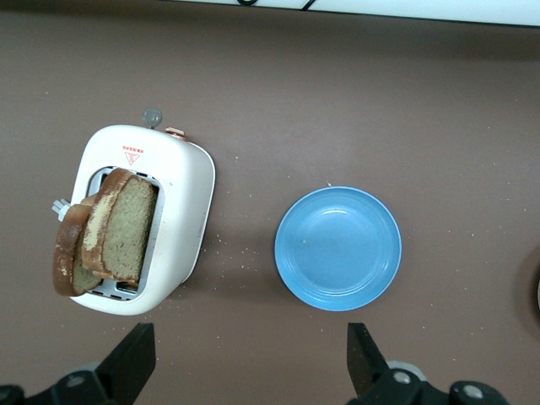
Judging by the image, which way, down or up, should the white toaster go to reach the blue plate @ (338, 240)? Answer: down
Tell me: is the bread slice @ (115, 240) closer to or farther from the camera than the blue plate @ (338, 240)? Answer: closer
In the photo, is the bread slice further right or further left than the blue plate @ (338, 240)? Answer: left
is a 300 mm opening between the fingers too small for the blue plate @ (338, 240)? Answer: no
